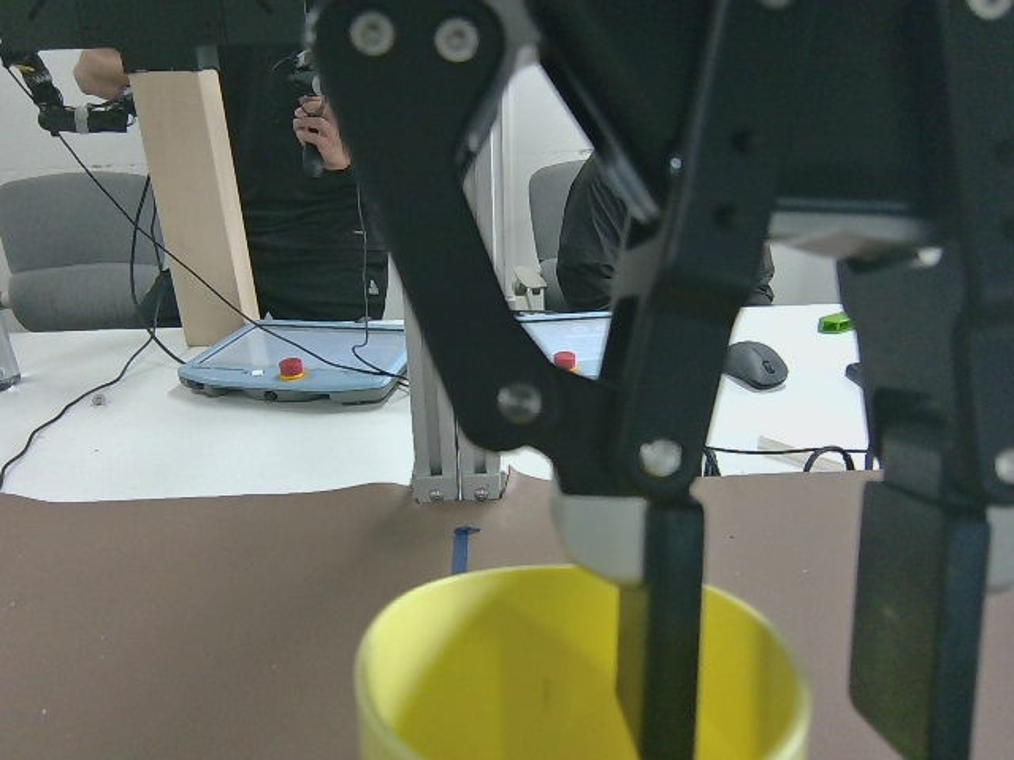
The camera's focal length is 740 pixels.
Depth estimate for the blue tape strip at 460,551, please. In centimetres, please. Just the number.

49.9

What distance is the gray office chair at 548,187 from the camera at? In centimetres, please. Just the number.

197.4

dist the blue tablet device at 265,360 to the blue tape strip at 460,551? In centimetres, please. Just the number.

62.0

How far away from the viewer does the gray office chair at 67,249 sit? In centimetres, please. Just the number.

205.3

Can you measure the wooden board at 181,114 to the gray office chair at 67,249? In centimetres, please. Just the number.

128.3

